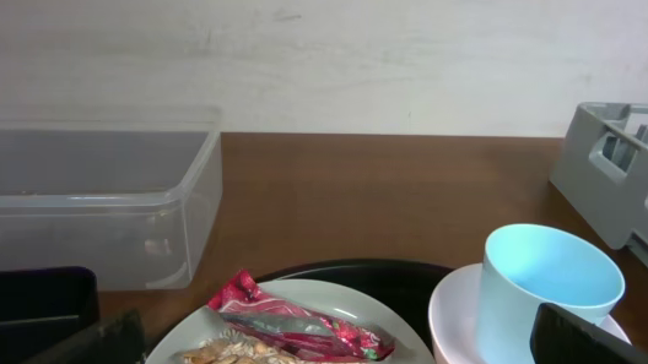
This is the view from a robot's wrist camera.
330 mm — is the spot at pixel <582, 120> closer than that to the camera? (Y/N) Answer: N.
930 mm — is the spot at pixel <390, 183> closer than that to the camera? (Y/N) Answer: Y.
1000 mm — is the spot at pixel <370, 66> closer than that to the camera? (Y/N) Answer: Y.
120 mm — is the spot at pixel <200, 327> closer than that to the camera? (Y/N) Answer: N.
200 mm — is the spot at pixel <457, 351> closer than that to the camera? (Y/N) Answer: N.
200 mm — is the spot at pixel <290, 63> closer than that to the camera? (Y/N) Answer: N.
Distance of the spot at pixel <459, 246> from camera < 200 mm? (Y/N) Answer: N.
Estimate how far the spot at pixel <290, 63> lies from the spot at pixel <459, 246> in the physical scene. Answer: 356 mm.
